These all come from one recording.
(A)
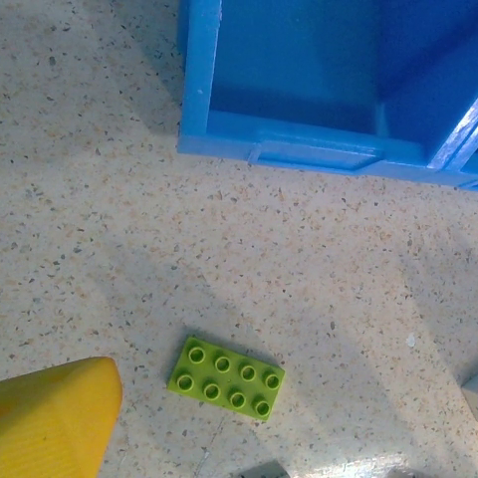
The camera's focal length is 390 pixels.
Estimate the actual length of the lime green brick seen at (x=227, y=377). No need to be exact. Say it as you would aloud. six centimetres
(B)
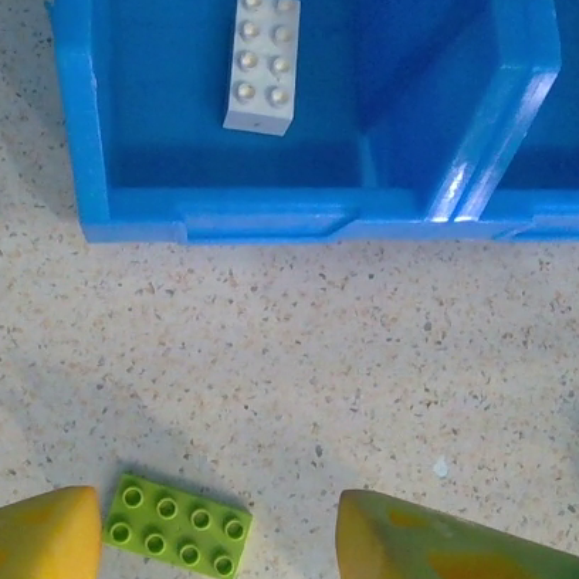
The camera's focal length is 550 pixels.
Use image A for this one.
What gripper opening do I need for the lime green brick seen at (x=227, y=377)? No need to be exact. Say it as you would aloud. three centimetres
